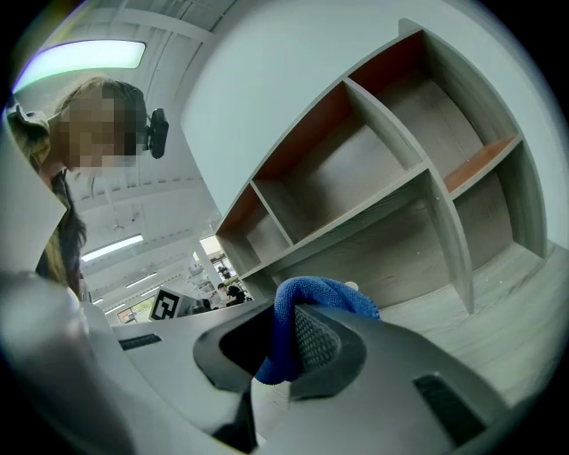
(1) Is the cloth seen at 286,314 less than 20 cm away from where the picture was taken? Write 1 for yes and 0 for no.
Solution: 1
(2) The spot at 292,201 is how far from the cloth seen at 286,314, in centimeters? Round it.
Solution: roughly 36 cm
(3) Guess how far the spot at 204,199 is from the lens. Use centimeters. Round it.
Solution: roughly 270 cm
